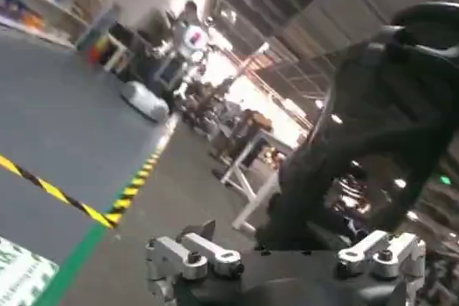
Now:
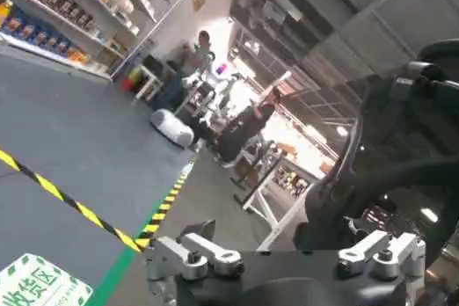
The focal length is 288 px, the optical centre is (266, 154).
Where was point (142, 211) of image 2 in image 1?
[113, 186]
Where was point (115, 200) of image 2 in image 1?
[83, 176]
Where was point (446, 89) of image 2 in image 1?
[417, 53]
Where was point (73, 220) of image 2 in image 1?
[35, 197]
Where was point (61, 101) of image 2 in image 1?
[16, 71]
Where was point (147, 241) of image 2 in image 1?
[118, 216]
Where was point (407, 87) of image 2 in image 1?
[379, 52]
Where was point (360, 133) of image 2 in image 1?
[333, 101]
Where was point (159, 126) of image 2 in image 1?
[131, 99]
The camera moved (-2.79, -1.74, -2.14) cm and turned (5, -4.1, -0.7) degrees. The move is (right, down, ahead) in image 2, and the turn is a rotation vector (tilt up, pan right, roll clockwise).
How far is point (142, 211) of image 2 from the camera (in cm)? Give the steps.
Same point in image 1: (113, 186)
Lens distortion: small
Corrected for the turn = (113, 186) rotated by (-5, 4.1, 0.7) degrees = (136, 208)
Parallax in x = 136 − 142 = -6 px, too small to triangulate
Depth ≈ 165.8 cm
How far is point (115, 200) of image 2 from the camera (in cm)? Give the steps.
Same point in image 1: (83, 176)
Lens distortion: small
Corrected for the turn = (83, 176) rotated by (-5, 4.1, 0.7) degrees = (109, 198)
Parallax in x = 109 − 115 = -6 px, too small to triangulate
Depth ≈ 151.7 cm
